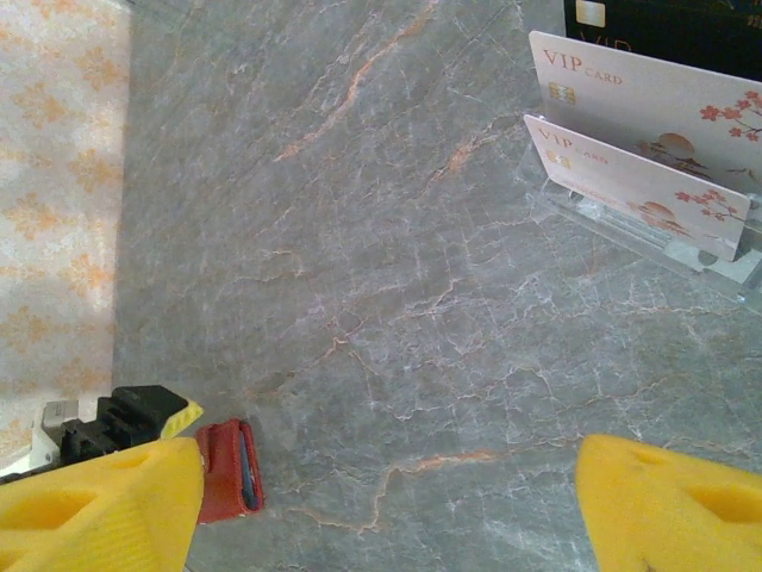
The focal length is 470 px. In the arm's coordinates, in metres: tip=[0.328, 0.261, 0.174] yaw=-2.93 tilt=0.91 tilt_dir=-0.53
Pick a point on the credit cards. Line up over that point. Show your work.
Credit cards: pixel (649, 132)
Spot straight below the gripper: (626, 388)
Offset right in the picture ≈ 0.026 m
Offset up in the picture ≈ 0.097 m
Picture right, in the arm's axes = (cos(yaw), sin(yaw)) = (cos(-2.93), sin(-2.93)) = (-0.978, -0.210)
Picture up, in the arm's axes = (-sin(yaw), cos(yaw)) = (0.210, -0.978)
Move = offset right × picture right + offset up × picture up = 0.026 × (-0.978, -0.210) + 0.097 × (0.210, -0.978) = (-0.005, -0.100) m
New position = tip + move = (0.328, 0.261) + (-0.005, -0.100) = (0.323, 0.161) m
Distance to move = √((-0.005)² + (-0.100)²) = 0.100 m
Lined up before the move (within 0.02 m)? 0.100 ≥ 0.02, so no
